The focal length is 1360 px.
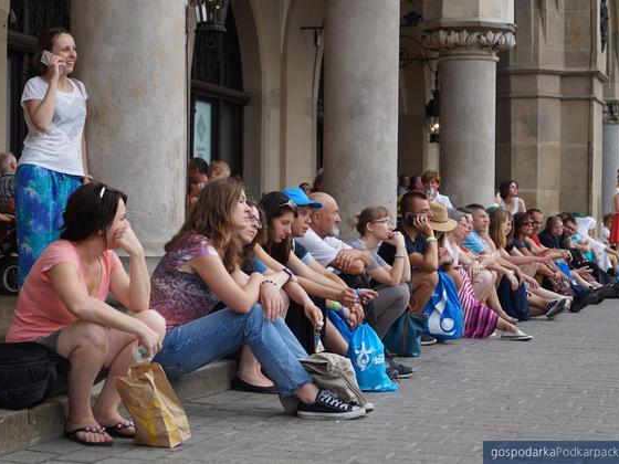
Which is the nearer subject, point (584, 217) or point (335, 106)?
point (335, 106)

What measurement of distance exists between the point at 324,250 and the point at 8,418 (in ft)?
11.9

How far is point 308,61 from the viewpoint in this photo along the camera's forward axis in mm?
22469

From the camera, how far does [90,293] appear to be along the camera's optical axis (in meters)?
6.08

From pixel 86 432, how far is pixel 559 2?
17.1m

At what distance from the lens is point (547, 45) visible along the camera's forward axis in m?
21.5

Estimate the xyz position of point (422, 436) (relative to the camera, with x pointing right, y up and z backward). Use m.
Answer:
(0.53, -0.97, -6.41)

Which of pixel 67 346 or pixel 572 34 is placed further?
pixel 572 34

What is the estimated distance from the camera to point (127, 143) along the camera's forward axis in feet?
25.9

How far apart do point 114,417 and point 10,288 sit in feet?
19.1

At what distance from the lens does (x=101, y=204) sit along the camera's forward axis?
5.98 metres

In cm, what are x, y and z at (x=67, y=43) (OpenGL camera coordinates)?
(-122, 96, -688)

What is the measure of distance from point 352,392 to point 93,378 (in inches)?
59.7

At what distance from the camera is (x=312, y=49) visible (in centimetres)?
2256

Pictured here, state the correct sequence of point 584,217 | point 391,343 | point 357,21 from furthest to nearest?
point 584,217, point 357,21, point 391,343

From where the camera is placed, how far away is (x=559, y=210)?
2201 cm

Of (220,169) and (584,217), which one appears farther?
(584,217)

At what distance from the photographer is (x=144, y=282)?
6.16 metres

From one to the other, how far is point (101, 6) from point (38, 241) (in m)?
1.67

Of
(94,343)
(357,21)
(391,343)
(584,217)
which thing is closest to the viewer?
(94,343)

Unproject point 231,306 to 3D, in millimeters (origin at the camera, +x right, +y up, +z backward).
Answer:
(-385, -368, -6705)

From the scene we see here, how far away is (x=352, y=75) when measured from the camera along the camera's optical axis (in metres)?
11.7

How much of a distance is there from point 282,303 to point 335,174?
195 inches
